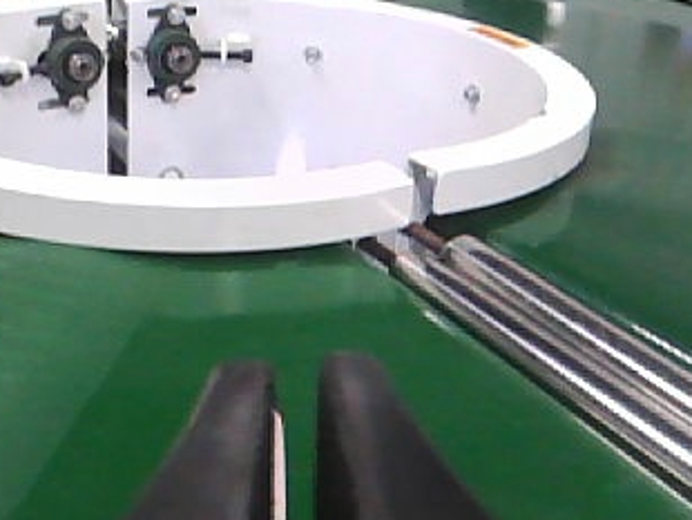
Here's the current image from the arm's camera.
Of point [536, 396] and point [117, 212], point [117, 212] is higher.
